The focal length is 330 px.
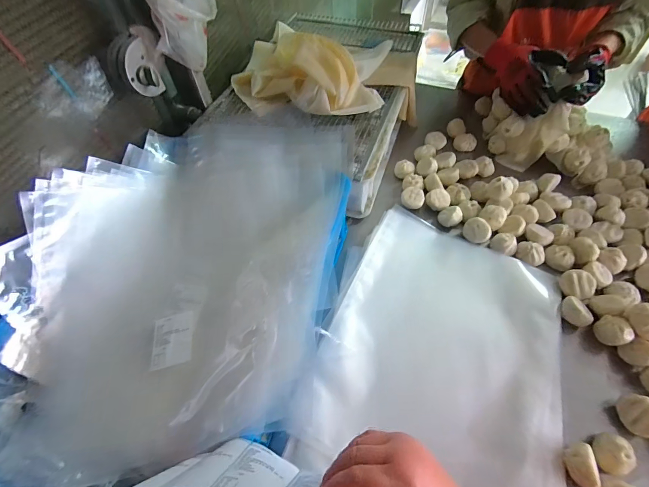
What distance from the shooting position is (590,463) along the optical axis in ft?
1.428

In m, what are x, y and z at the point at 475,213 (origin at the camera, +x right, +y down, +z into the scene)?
(0.315, -0.062, 0.690)

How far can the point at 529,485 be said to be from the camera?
43.1 centimetres

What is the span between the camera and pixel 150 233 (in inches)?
23.34

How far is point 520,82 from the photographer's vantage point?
0.714 meters

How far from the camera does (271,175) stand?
0.630 m

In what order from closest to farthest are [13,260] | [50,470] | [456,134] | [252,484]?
1. [252,484]
2. [50,470]
3. [13,260]
4. [456,134]

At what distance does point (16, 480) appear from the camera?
0.385m

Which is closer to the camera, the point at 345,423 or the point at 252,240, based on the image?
the point at 345,423

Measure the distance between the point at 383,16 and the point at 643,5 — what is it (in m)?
2.076

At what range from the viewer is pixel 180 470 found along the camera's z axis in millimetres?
344

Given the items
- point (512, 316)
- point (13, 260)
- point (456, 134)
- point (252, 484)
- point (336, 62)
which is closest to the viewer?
point (252, 484)

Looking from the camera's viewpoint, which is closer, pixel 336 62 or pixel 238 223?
pixel 238 223

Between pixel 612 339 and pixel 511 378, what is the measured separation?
0.182 m

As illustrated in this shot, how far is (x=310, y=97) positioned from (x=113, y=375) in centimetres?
63.1

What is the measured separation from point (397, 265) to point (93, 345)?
0.517 metres

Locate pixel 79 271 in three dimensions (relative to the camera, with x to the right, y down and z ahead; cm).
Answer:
(-39.7, 4.5, 53.5)

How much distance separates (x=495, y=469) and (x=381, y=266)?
0.344m

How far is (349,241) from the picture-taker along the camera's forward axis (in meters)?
0.696

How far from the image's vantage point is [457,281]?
60.9 cm

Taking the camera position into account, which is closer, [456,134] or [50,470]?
[50,470]

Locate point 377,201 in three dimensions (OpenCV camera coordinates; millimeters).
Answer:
(119, -95, 742)

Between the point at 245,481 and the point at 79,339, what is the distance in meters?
0.364
